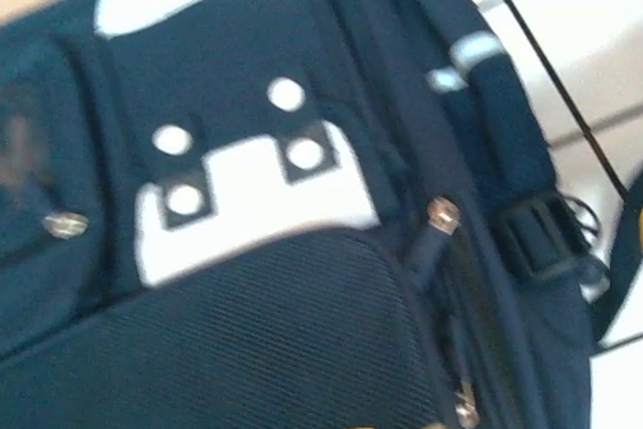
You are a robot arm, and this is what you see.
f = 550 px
(1) Measuring sideways from the black plastic buckle near (544, 244), which edge of the frame, left or right, could a ruler reach only in the longest distance?
Solution: left
(2) Turning the camera which way, right or left, would succeed in moving the black plastic buckle near (544, 244) toward the centre of the frame?
Solution: right
